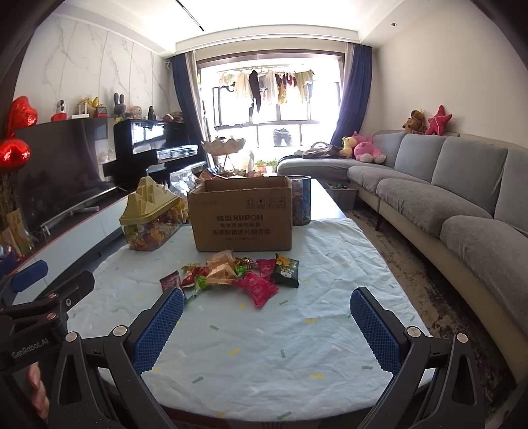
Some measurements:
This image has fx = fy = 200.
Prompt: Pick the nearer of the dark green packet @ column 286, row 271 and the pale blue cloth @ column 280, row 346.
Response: the pale blue cloth

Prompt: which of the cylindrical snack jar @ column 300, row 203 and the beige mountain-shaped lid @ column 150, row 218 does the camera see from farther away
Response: the cylindrical snack jar

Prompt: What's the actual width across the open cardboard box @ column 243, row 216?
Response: roughly 22.8 cm

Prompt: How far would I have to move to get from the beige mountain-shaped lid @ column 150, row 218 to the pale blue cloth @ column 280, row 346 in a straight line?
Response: roughly 43.6 cm

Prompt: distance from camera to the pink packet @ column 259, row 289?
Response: roughly 32.0 cm

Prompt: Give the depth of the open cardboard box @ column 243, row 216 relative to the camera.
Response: roughly 43.5 cm

